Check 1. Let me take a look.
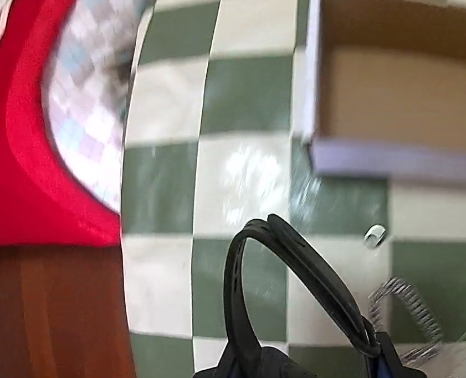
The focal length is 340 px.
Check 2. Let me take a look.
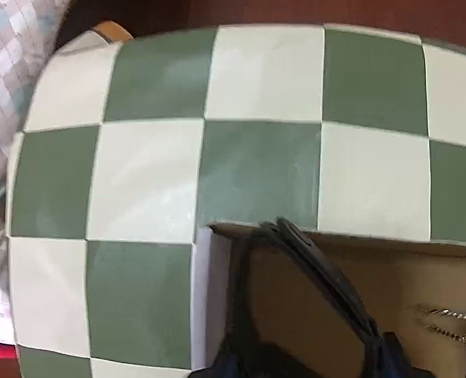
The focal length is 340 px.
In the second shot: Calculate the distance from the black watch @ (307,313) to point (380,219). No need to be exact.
around 8 cm
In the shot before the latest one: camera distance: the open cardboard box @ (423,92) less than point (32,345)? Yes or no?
yes
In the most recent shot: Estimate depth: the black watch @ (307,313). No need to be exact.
around 19 cm
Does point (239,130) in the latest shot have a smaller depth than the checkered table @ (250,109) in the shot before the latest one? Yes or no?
yes
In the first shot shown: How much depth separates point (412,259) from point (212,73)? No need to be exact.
around 7 cm
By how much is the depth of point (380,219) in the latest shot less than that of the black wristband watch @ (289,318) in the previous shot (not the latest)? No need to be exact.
4 cm
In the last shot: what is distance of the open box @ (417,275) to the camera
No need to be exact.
around 19 cm
